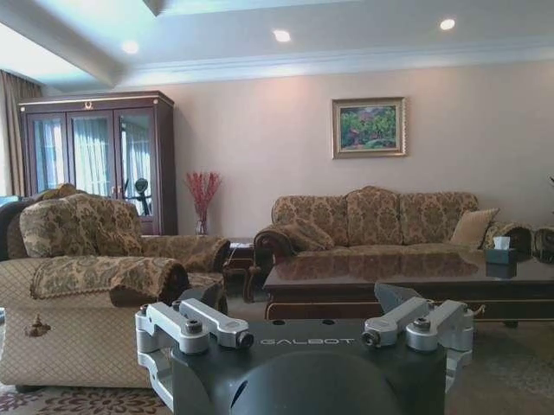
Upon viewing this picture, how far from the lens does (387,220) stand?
3.382m

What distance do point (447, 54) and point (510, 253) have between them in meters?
2.591

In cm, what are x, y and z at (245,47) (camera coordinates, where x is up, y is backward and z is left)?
(171.0, -350.8, 34.0)

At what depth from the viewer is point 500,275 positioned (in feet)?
5.495

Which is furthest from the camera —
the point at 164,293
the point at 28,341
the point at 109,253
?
the point at 109,253

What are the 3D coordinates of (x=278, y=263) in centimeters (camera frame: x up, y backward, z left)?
(-33.1, -222.5, 0.1)

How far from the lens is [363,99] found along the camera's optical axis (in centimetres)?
365.0

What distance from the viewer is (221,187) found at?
12.524 feet

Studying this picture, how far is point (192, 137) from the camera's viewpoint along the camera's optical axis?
382.5 centimetres

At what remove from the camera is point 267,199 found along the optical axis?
378.2 cm

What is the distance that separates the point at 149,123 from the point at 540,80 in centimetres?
406.6

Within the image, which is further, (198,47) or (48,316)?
(198,47)

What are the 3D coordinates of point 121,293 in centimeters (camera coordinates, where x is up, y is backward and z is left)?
(-34.2, -143.1, 66.0)

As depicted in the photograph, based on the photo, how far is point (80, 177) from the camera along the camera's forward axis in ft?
11.676

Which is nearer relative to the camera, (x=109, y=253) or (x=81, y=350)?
(x=81, y=350)

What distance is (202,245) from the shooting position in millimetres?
2386

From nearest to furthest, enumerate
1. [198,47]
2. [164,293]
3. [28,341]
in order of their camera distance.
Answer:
[164,293], [28,341], [198,47]

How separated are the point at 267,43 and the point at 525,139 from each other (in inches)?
113.05

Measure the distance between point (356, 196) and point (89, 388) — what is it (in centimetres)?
271.2

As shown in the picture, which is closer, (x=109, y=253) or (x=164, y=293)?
(x=164, y=293)

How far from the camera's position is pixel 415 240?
330.7cm

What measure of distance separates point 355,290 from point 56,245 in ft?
4.757

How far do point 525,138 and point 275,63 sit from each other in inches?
108.51
